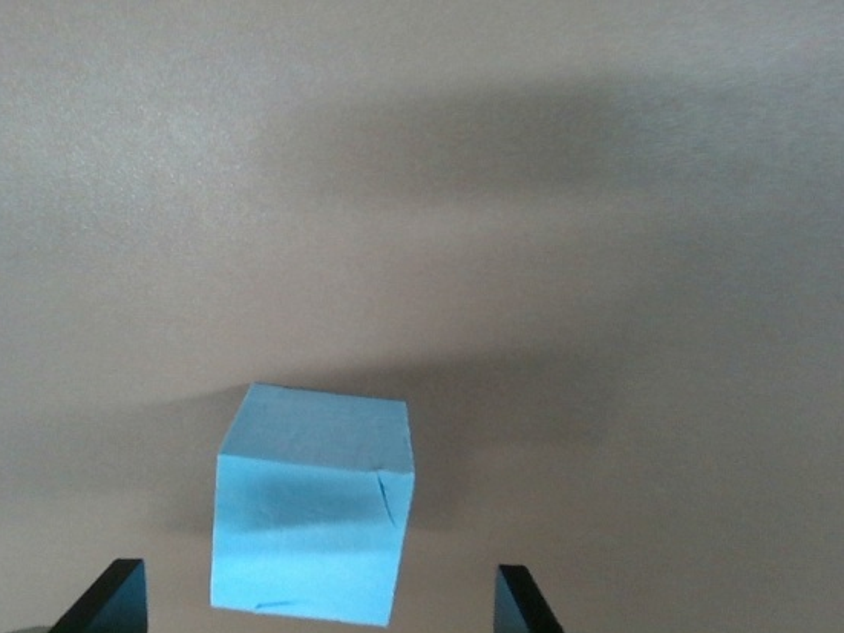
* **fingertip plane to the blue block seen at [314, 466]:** 2.0 cm
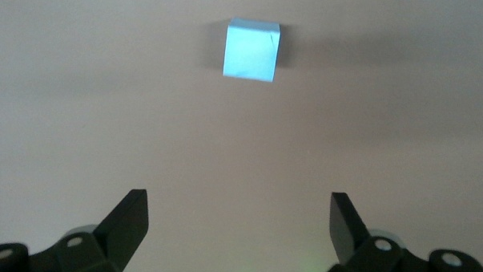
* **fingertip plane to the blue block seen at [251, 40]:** 21.0 cm
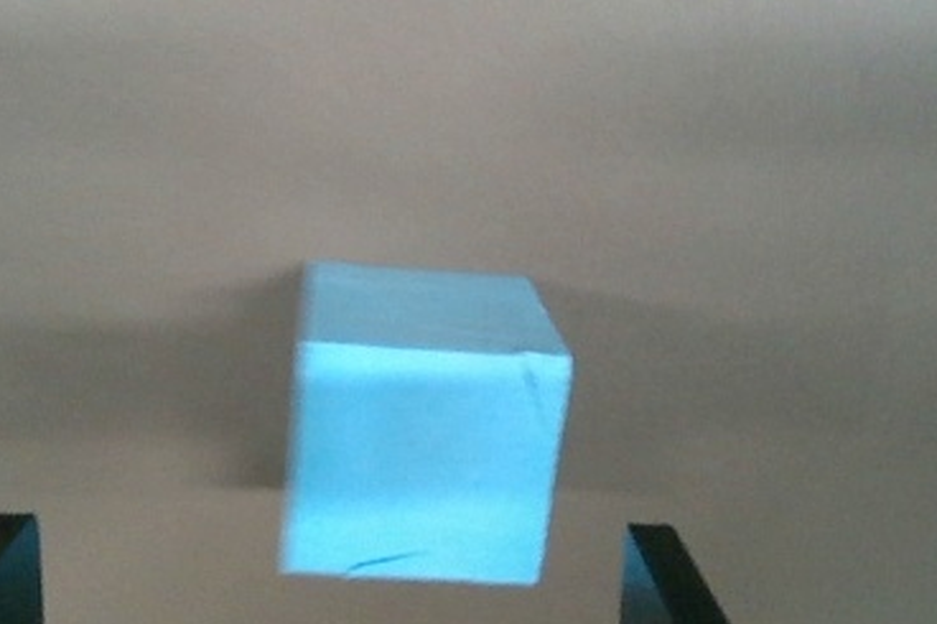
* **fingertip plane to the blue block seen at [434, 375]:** 4.3 cm
